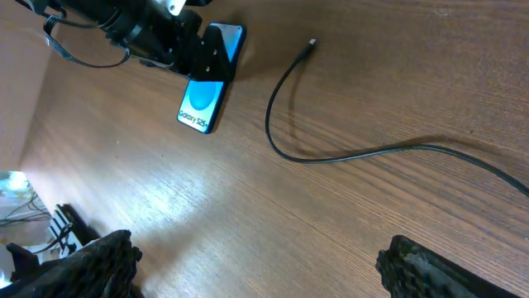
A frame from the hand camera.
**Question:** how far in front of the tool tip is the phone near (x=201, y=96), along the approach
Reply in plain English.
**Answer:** Ignoring sideways offset, the phone near (x=201, y=96) is ahead of the fingertips along the approach axis by 320 mm.

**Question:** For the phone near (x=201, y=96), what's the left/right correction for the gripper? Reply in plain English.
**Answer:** To line the gripper up with the phone near (x=201, y=96), it needs to move 92 mm to the left.

